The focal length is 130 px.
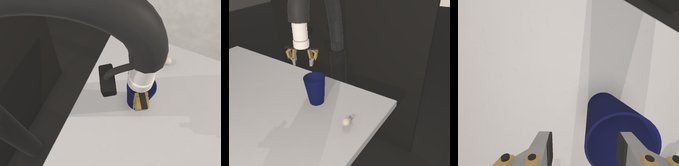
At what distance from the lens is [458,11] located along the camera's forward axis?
0.233 m

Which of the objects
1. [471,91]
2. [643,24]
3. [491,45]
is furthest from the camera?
[471,91]

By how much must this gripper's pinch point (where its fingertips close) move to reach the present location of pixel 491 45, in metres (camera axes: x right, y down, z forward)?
(-0.154, -0.117, 0.137)

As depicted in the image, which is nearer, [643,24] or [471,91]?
[643,24]

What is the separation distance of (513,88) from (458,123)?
0.148 meters

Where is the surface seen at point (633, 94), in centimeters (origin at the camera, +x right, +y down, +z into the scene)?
(12.0, 2.1, 24.6)

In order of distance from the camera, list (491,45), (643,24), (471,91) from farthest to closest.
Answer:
(471,91) → (491,45) → (643,24)

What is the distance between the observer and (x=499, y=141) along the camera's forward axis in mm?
286

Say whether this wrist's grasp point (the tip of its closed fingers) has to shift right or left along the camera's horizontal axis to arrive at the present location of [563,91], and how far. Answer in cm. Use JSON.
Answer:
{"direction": "left", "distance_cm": 2.2}

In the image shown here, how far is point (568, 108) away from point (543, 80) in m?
0.071

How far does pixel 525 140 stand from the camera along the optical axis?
0.924 feet

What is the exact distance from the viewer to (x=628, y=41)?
0.743ft

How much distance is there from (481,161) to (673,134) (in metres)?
0.411

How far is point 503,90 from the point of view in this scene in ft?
0.852

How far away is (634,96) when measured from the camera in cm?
24.7

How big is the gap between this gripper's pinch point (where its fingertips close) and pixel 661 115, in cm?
21.9

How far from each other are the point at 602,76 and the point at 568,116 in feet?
0.335

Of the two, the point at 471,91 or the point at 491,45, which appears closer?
the point at 491,45

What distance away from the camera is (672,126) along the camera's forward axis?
255 mm

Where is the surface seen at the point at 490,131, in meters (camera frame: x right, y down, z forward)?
(-0.166, 0.102, 0.282)

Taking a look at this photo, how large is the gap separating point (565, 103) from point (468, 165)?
0.897 feet

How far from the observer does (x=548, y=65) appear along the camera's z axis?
24.4cm

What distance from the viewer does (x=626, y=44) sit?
8.97 inches

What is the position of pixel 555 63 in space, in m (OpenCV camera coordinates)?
(-0.023, -0.035, 0.242)

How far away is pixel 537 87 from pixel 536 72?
29mm
